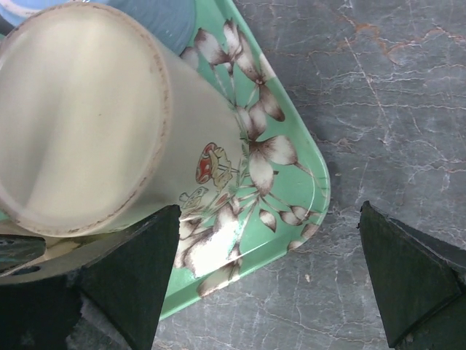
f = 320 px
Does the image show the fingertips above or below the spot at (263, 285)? Above
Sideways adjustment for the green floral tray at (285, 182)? 1.1 centimeters right
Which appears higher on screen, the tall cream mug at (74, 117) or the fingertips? The tall cream mug at (74, 117)
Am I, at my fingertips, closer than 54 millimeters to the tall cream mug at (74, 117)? No
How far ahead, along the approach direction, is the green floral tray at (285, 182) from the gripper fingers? 5.5 centimeters
